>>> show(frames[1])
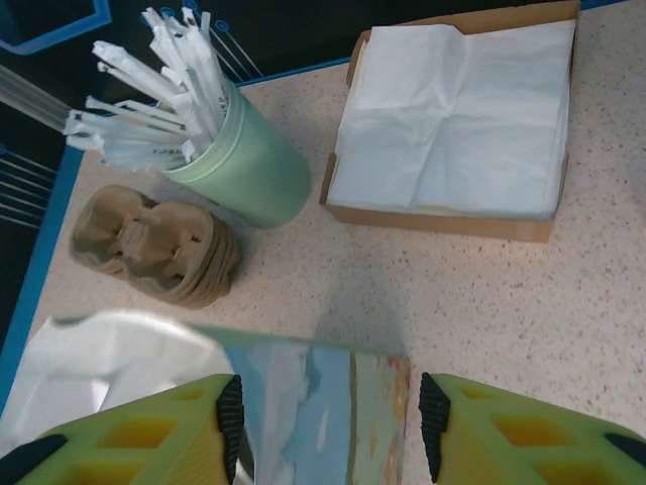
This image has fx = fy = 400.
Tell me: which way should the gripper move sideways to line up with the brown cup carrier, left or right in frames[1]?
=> left
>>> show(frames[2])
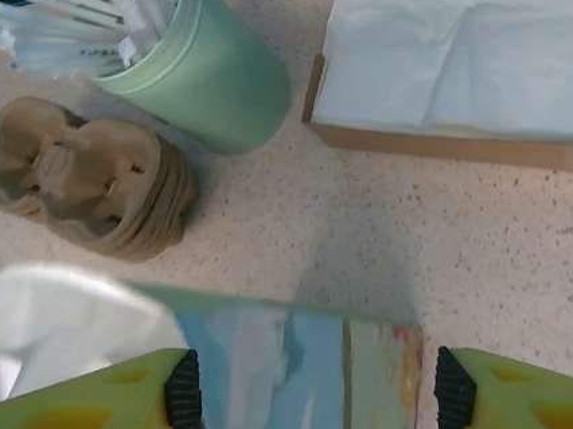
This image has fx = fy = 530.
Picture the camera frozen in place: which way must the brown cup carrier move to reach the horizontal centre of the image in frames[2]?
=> right
